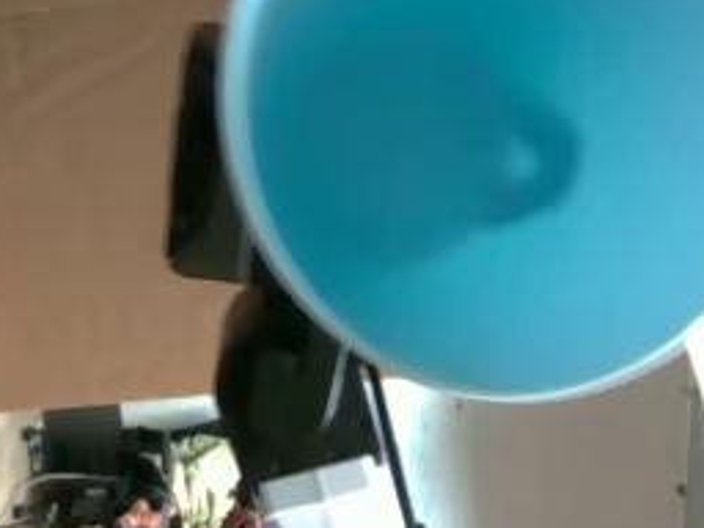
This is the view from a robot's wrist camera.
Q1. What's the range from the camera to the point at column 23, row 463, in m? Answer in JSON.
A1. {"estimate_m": 3.51}

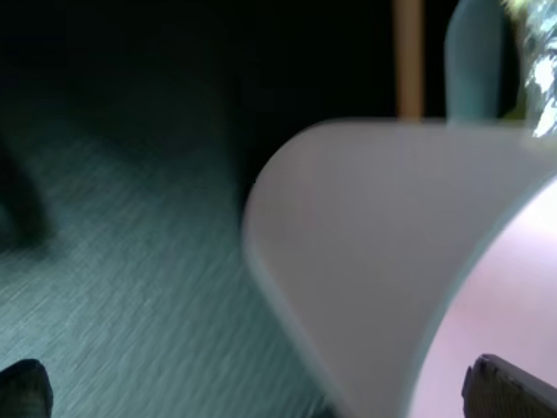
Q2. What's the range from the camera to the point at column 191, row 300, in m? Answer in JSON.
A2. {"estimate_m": 0.14}

